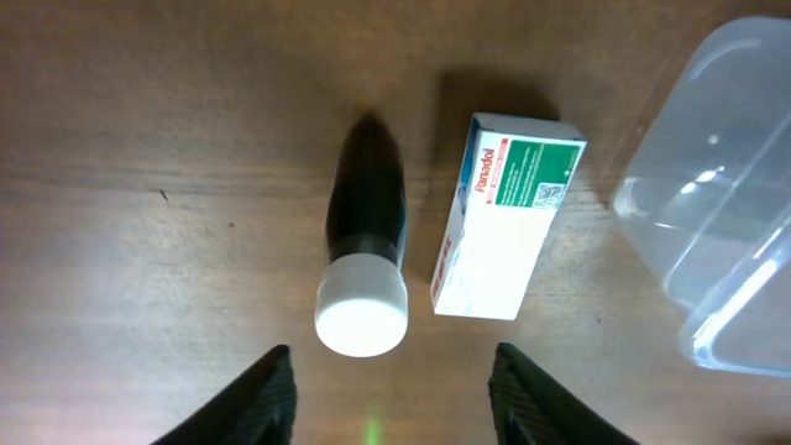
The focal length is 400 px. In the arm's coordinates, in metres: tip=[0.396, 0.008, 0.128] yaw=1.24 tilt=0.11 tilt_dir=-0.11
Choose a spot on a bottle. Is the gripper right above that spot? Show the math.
Bottle: pixel (365, 241)
Spot straight below the gripper: (390, 227)
Gap right in the picture ≈ -0.009 m
Gap up in the picture ≈ -0.002 m
Picture right, in the arm's axes = (cos(yaw), sin(yaw)) = (cos(1.24), sin(1.24)) = (0.325, 0.946)
Picture up, in the arm's axes = (-sin(yaw), cos(yaw)) = (-0.946, 0.325)
Move = gap right × picture right + gap up × picture up = -0.009 × (0.325, 0.946) + (-0.002) × (-0.946, 0.325) = (-0.001, -0.009) m
New position = tip + move = (0.396, 0.008) + (-0.001, -0.009) = (0.395, -0.001) m
Length of the move = √((-0.001)² + (-0.009)²) = 0.009 m
Lined up (within 0.02 m)? 0.009 < 0.02, so yes
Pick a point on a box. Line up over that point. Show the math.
Box: pixel (507, 213)
Spot straight below the gripper: (390, 227)
Gap right in the picture ≈ 0.059 m
Gap up in the picture ≈ -0.023 m, ignoring height (the point only appears above the landing spot because of the viewpoint)
Picture right, in the arm's axes = (cos(yaw), sin(yaw)) = (cos(1.24), sin(1.24)) = (0.325, 0.946)
Picture up, in the arm's axes = (-sin(yaw), cos(yaw)) = (-0.946, 0.325)
Move = gap right × picture right + gap up × picture up = 0.059 × (0.325, 0.946) + (-0.023) × (-0.946, 0.325) = (0.041, 0.048) m
New position = tip + move = (0.396, 0.008) + (0.041, 0.048) = (0.437, 0.056) m
Length of the move = √(0.041² + 0.048²) = 0.063 m
Lined up before the move (within 0.02 m)? 0.063 ≥ 0.02, so no
